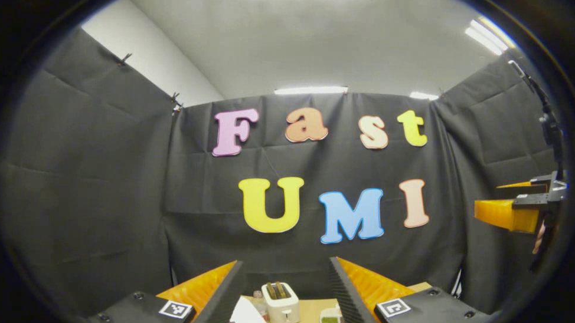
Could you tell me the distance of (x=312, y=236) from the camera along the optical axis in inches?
36.00

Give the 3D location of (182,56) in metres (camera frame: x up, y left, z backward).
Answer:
(1.855, 1.554, -2.093)

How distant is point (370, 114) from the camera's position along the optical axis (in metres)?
1.068

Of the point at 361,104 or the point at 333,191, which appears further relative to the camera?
the point at 361,104

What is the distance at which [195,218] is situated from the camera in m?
0.965

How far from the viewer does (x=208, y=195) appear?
3.322 feet

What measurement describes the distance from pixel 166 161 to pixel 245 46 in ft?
7.207

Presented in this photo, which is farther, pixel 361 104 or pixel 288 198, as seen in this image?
pixel 361 104

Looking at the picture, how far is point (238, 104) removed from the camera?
124.3 centimetres

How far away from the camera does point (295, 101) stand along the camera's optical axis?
118.5 centimetres

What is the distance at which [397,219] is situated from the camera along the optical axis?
0.836 metres

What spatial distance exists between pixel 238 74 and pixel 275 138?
2.441 meters

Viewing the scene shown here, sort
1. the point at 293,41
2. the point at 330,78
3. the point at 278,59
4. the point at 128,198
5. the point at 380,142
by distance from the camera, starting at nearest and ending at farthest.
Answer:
the point at 128,198 → the point at 380,142 → the point at 293,41 → the point at 278,59 → the point at 330,78

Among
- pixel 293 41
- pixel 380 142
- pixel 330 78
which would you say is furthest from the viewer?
pixel 330 78

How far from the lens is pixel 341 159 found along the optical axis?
101.4 centimetres

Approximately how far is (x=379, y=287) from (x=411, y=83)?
3816 mm

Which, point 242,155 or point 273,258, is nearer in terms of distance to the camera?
point 273,258

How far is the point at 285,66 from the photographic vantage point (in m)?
2.684

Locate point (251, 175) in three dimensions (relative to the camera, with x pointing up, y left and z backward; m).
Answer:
(-0.091, 0.201, -1.040)

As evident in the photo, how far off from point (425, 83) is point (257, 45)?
2984 millimetres

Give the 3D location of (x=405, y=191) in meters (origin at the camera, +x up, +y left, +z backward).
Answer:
(-0.172, -0.638, -0.863)

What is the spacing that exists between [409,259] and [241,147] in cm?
120.2

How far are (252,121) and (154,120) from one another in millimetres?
693
